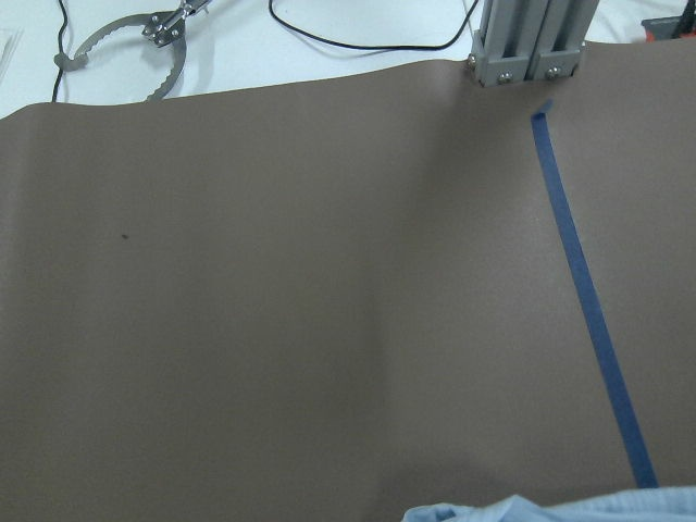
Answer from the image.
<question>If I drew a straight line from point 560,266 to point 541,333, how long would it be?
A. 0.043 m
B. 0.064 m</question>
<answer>A. 0.043 m</answer>
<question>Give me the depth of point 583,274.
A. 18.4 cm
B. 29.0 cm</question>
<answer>B. 29.0 cm</answer>
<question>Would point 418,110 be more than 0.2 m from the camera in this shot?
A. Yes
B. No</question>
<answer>A. Yes</answer>
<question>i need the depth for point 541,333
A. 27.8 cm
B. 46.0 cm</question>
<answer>A. 27.8 cm</answer>
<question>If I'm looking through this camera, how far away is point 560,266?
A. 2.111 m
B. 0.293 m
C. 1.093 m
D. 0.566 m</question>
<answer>B. 0.293 m</answer>
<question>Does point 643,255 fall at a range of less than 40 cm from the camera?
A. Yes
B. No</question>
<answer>A. Yes</answer>
